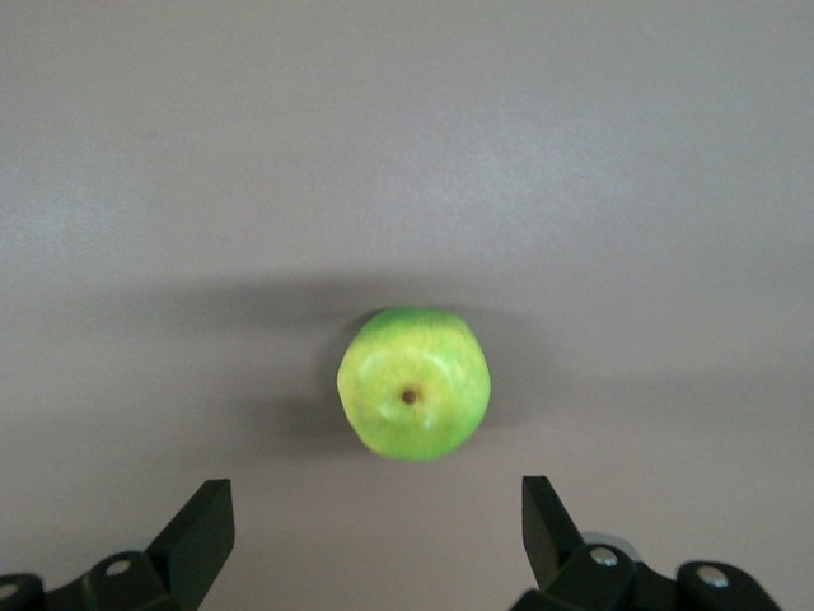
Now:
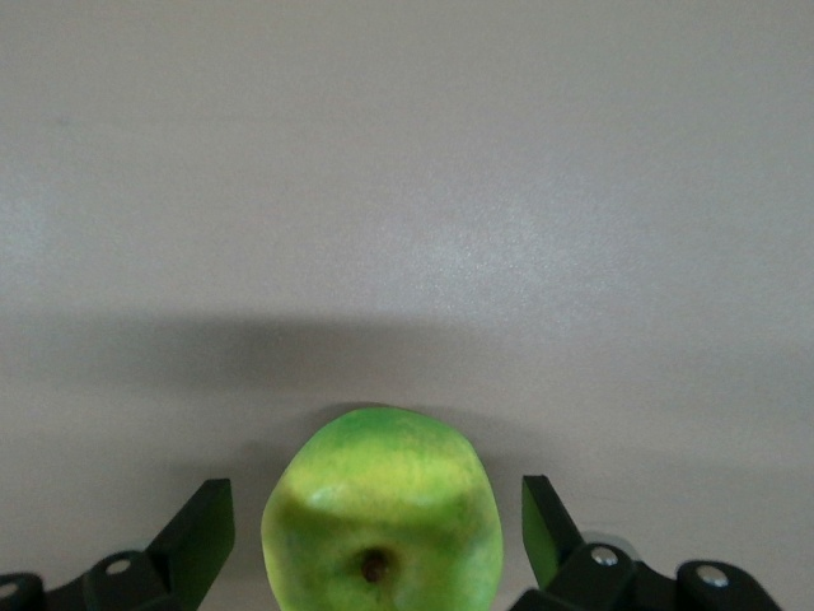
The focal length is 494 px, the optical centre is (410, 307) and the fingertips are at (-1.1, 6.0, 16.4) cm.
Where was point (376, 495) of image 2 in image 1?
[405, 352]
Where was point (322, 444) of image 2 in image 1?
[369, 329]
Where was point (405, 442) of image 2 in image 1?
[420, 321]
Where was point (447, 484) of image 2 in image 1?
[448, 342]
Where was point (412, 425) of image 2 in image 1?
[424, 312]
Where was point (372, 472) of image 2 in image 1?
[401, 339]
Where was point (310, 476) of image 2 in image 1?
[364, 347]
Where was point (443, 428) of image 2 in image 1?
[445, 312]
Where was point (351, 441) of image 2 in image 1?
[386, 323]
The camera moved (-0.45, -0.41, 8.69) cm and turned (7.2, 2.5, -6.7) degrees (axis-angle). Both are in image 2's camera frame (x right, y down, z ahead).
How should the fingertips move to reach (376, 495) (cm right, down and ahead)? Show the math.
In image 1: (405, 352)
Lens distortion: small
Without the rotation = (405, 352) rotated by (-7.2, -2.5, 6.7) degrees = (374, 413)
Parallax in y = 413 - 495 = -82 px
Pixels from centre = 413 - 307 = 106 px
Depth = (focal length × move down - pixels from centre × move ahead) / parallax = (494 × (-0.41) - 106 × 8.69) / (-82) = (-202.54 - 921.14) / (-82) = -1123.68 / (-82) = 13.7 cm
Right of the camera = (x - centre x) × depth / focal length = (376 - 410) × 13.7 / 494 = -0.9 cm
Down from the camera = (y - centre y) × depth / focal length = (495 - 307) × 13.7 / 494 = 5.2 cm
Offset = (right, down, depth) - fingertips = (-0.9, 5.2, 13.7) - (-1.1, 6.0, 16.4) = (0.2, -0.8, -2.7) cm
Would the fingertips close on that exact spot? maybe
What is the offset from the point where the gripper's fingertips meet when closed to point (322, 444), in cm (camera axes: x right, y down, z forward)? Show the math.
In image 1: (369, 329)
Lens distortion: small
Without the rotation = (369, 329) rotated by (-7.2, -2.5, 6.7) degrees = (341, 386)
Parallax in y = 386 - 444 = -58 px
Pixels from centre = 386 - 307 = 79 px
Depth = (focal length × move down - pixels from centre × move ahead) / parallax = (494 × (-0.41) - 79 × 8.69) / (-58) = (-202.54 - 686.51) / (-58) = -889.05 / (-58) = 15.3 cm
Right of the camera = (x - centre x) × depth / focal length = (322 - 410) × 15.3 / 494 = -2.7 cm
Down from the camera = (y - centre y) × depth / focal length = (444 - 307) × 15.3 / 494 = 4.2 cm
Offset = (right, down, depth) - fingertips = (-2.7, 4.2, 15.3) - (-1.1, 6.0, 16.4) = (-1.6, -1.8, -1.1) cm
Would the fingertips close on that exact spot? no
